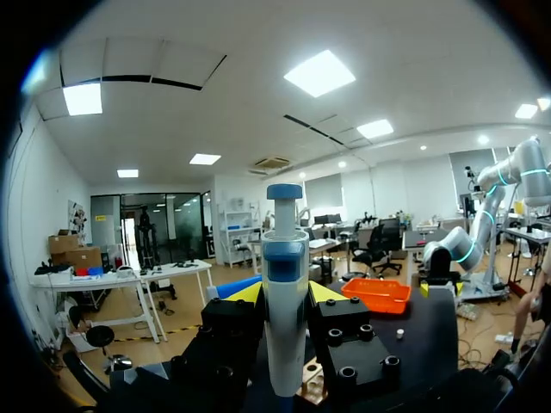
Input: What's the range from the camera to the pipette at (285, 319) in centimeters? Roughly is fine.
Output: ~8 centimeters
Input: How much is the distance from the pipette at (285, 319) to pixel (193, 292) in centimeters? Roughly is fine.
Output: ~338 centimeters
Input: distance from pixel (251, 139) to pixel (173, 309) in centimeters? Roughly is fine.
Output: ~310 centimeters
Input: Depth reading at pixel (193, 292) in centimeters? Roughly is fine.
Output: ~275 centimeters
